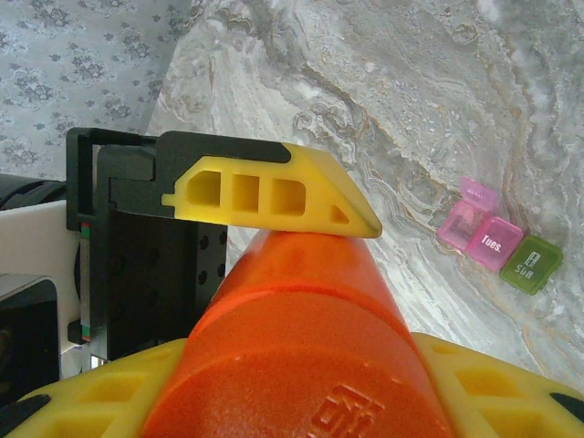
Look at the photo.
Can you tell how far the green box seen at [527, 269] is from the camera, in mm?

270

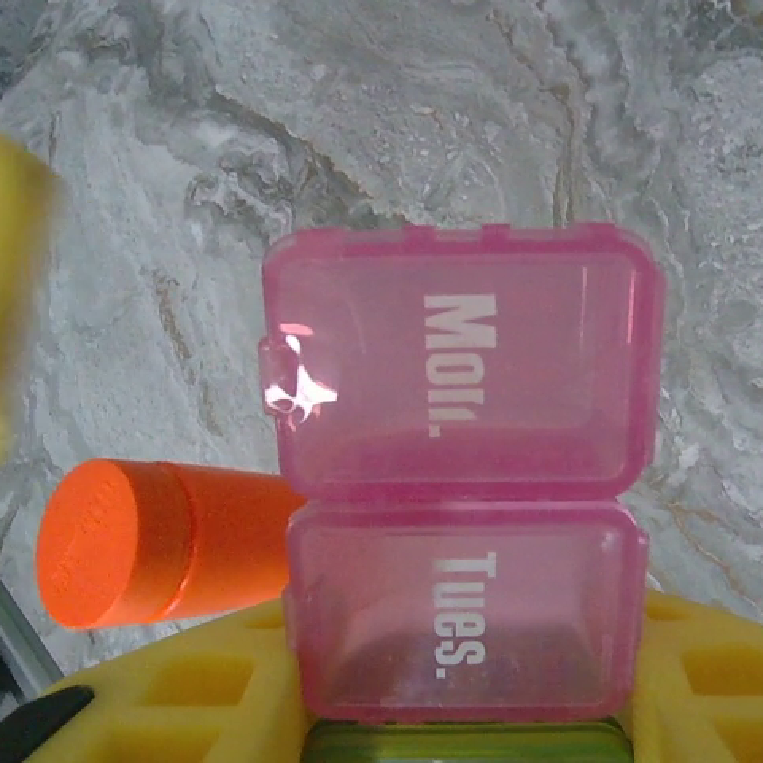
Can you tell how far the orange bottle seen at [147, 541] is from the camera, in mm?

178

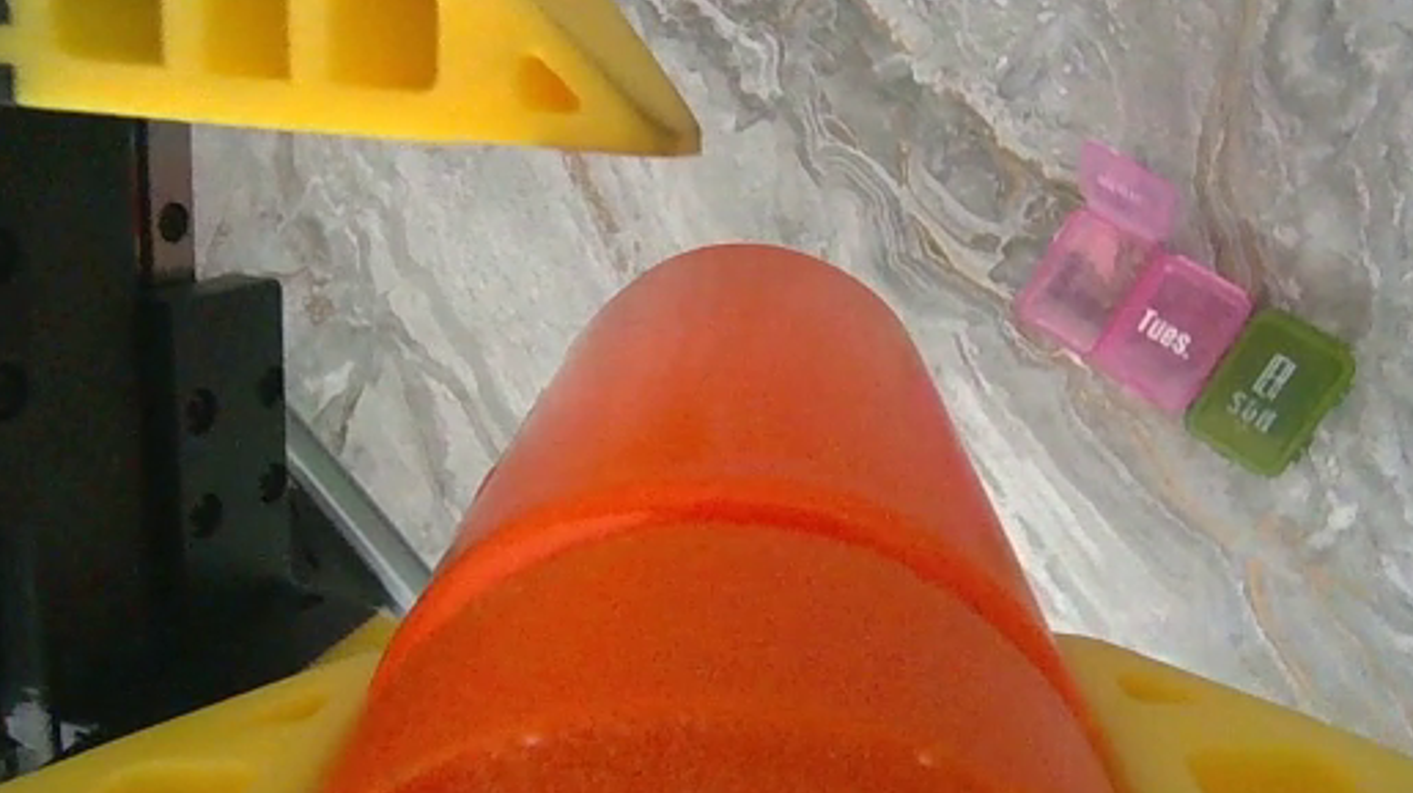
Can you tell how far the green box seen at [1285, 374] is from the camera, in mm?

284

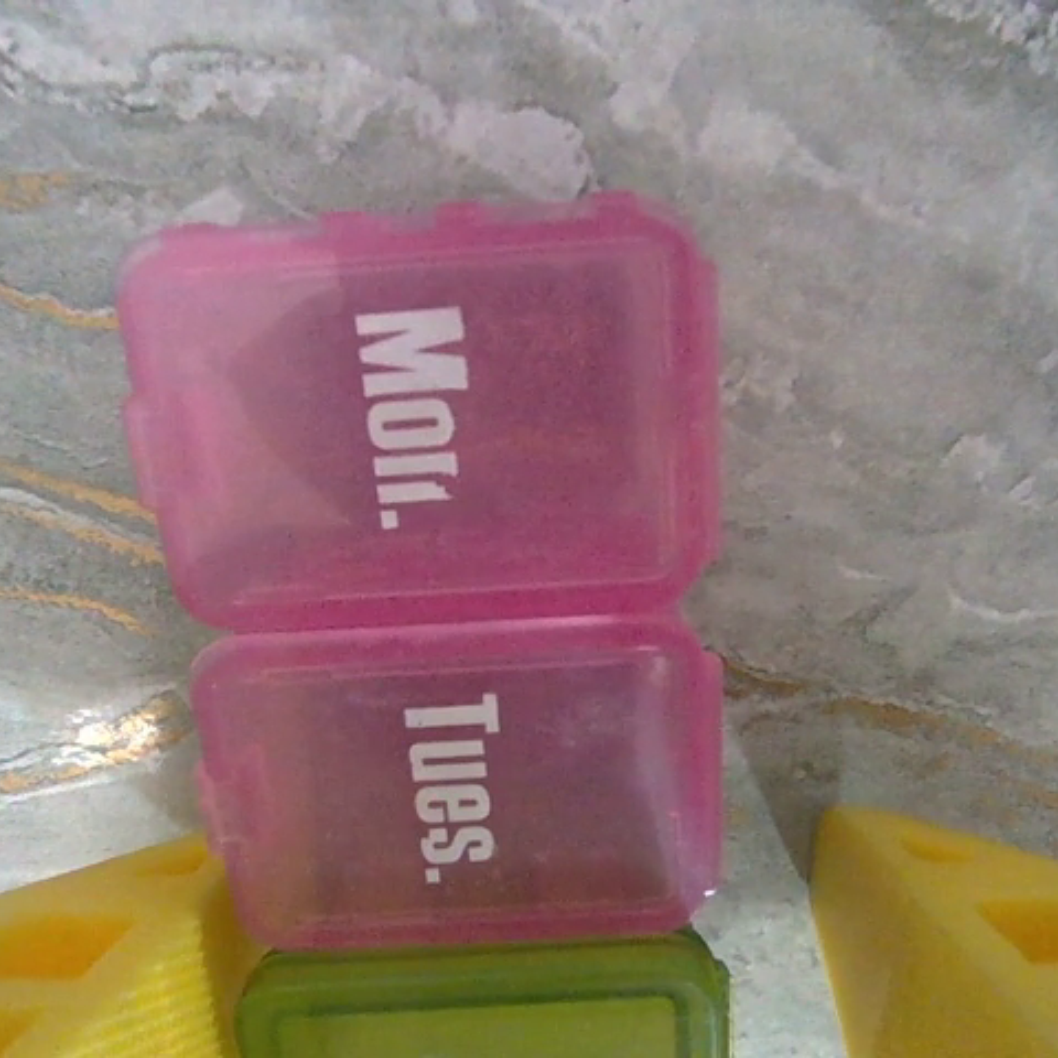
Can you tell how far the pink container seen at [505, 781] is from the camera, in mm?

66

